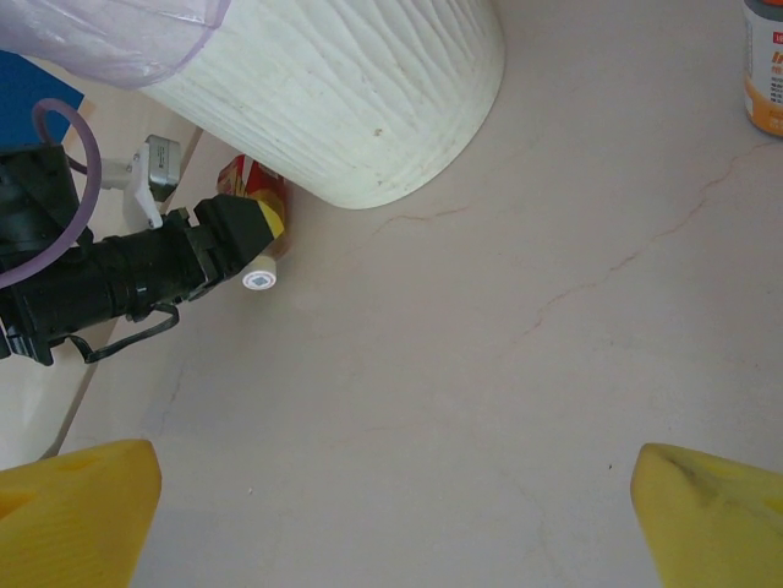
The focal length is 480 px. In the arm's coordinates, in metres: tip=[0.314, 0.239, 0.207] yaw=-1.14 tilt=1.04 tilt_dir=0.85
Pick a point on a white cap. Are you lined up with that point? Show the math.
White cap: pixel (259, 276)
Where the gripper would land, going straight down: (612, 500)
Error right in the picture ≈ -0.251 m
Error up in the picture ≈ 0.182 m
Picture right, in the arm's axes = (cos(yaw), sin(yaw)) = (cos(-1.14), sin(-1.14)) = (0.418, -0.909)
Picture up, in the arm's axes = (-sin(yaw), cos(yaw)) = (0.909, 0.418)
Move = error right · picture right + error up · picture up = -0.251 · (0.418, -0.909) + 0.182 · (0.909, 0.418) = (0.061, 0.304) m
Target = tip + move = (0.314, 0.239) + (0.061, 0.304) = (0.375, 0.543) m
Distance to move = √(0.061² + 0.304²) = 0.310 m
Lined up (within 0.02 m)? 0.310 ≥ 0.02, so no
